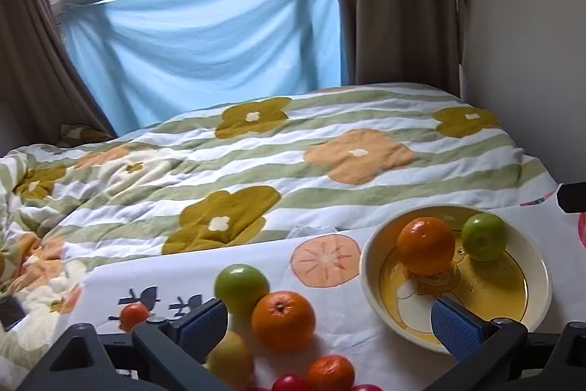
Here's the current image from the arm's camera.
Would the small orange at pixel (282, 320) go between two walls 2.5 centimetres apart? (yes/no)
no
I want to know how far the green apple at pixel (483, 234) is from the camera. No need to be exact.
Depth: 34 centimetres.
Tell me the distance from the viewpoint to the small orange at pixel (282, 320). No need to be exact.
Depth: 29 centimetres.
